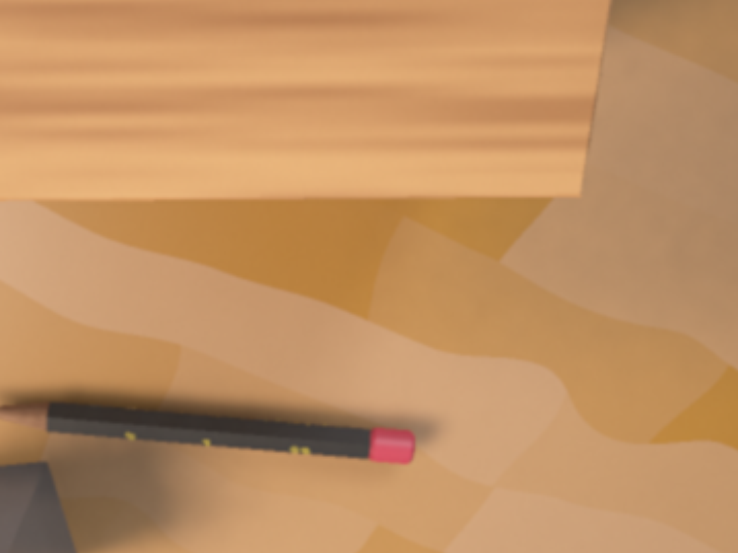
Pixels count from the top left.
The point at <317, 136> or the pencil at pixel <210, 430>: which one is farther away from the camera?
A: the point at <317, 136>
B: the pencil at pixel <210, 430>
B

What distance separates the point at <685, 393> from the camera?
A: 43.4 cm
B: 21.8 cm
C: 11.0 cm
B

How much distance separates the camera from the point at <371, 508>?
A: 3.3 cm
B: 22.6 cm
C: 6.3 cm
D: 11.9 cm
B

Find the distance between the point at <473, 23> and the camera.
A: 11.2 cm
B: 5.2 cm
A

